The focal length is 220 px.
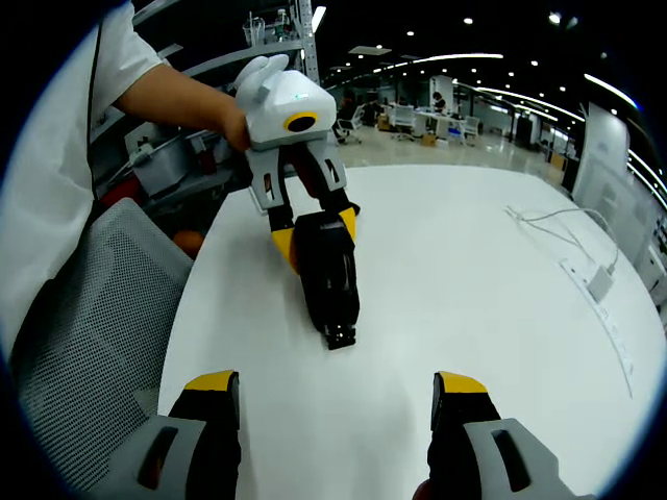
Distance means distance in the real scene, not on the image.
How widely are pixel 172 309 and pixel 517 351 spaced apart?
1.397 feet

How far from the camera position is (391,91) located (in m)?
3.954

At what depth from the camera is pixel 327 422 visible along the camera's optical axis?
133 millimetres

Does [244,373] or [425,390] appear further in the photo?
[244,373]

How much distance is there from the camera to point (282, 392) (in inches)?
6.07

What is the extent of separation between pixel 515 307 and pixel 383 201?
0.278 metres

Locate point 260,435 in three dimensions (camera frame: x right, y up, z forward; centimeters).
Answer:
(-5.9, -13.2, 12.4)

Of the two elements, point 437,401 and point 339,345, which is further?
point 339,345

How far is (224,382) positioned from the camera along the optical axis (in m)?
0.089

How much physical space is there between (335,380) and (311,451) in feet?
0.206

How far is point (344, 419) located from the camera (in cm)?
13.4

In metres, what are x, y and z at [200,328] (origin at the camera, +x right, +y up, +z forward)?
(-0.152, -0.073, 0.207)

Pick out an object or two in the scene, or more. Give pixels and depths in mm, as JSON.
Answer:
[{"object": "tape measure", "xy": [328, 273], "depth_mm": 171}]

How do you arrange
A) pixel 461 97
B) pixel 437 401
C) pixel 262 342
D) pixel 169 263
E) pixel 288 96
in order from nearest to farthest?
pixel 437 401 → pixel 288 96 → pixel 262 342 → pixel 169 263 → pixel 461 97

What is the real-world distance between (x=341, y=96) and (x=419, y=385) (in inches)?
222.93

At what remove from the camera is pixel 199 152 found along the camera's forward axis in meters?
0.927

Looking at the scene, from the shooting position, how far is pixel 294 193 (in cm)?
45.6

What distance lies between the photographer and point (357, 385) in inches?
6.05
